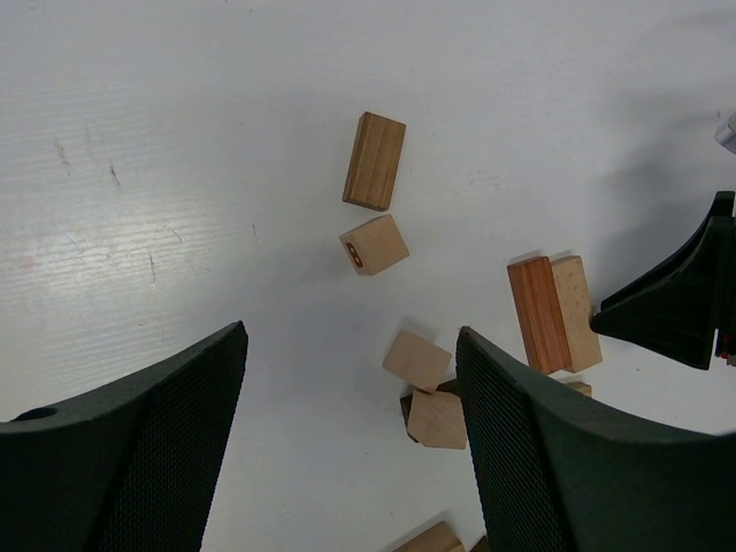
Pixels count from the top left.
1. Please report the distance between the fingertips and the reddish-brown block at (x=534, y=313).
230 millimeters
